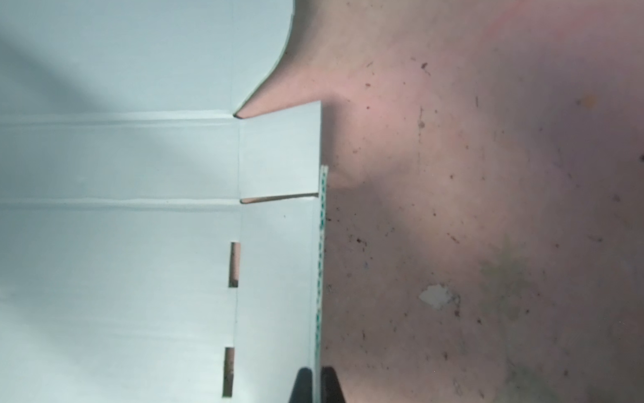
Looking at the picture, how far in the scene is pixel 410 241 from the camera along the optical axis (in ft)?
0.427

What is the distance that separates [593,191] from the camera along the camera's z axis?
0.129m

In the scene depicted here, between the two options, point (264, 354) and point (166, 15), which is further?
point (166, 15)

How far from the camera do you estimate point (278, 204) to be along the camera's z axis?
130 millimetres

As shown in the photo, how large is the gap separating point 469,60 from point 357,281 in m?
0.110

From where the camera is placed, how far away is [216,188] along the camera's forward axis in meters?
0.132

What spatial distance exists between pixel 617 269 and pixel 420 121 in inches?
4.09

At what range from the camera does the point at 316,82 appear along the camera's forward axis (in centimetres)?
14.0

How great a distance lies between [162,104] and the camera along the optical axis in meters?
0.137

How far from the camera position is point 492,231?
0.129 metres

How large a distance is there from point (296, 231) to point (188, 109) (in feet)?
0.250

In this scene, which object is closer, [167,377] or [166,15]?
[167,377]

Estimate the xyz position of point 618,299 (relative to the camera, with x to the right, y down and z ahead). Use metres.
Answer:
(0.128, 0.040, 0.123)

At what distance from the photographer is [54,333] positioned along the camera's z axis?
0.125m

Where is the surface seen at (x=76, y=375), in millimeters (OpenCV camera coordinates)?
(-115, 76, 122)

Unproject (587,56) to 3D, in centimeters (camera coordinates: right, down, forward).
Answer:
(12.0, -6.1, 13.6)

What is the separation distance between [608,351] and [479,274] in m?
0.061

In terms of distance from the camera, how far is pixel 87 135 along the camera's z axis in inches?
5.37

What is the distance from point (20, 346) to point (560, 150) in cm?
26.6

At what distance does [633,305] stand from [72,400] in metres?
0.254
